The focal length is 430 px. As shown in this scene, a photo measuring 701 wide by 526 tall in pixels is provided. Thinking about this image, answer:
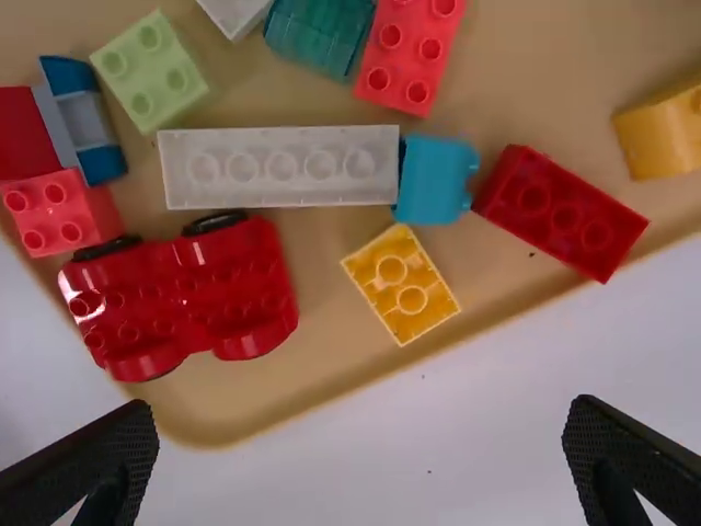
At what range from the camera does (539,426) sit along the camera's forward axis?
0.236 meters

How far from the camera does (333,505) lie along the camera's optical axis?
0.249m

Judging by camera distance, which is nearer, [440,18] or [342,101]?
[440,18]

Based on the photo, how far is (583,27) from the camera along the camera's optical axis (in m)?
0.177

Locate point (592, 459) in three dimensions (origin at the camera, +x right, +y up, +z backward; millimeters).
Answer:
(46, -38, -85)

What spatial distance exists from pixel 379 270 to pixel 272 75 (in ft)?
0.309

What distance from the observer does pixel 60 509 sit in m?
0.066

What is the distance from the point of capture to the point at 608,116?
0.187 meters

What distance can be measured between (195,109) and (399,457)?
206 millimetres

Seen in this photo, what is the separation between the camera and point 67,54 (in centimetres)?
17.7

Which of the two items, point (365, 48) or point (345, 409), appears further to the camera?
point (345, 409)

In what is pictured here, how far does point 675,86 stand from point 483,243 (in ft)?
0.335

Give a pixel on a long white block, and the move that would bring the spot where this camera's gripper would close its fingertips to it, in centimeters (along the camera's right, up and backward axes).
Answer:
[282,167], offset (-3.3, 7.6, -8.3)

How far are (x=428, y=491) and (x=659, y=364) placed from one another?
0.478 ft

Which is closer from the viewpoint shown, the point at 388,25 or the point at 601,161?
the point at 388,25

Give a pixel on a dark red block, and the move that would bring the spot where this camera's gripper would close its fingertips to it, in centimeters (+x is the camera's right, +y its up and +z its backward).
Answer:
[560,212], offset (8.3, 5.7, -8.2)

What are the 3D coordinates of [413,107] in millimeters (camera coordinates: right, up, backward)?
(22, 65, -174)

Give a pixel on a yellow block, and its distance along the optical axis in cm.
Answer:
(401, 285), 18.6 cm

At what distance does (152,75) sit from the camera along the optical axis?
0.166 m

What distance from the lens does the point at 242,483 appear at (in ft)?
0.798
